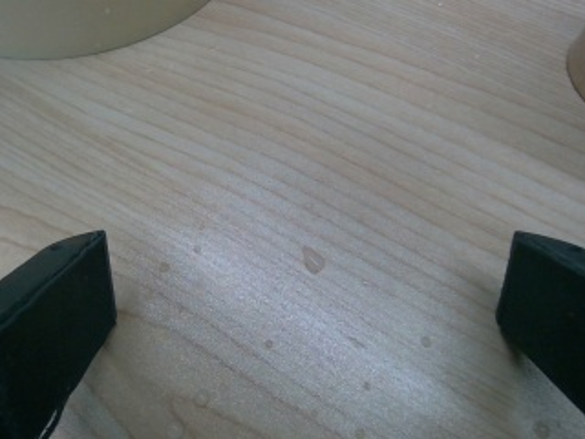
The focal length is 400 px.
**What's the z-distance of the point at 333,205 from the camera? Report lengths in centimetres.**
11 centimetres

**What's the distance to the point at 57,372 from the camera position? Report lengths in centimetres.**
6 centimetres

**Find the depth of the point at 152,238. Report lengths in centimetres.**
10 centimetres

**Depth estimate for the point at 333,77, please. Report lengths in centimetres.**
13 centimetres

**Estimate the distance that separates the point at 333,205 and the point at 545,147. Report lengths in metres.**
0.07 metres

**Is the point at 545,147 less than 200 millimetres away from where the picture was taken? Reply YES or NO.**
YES

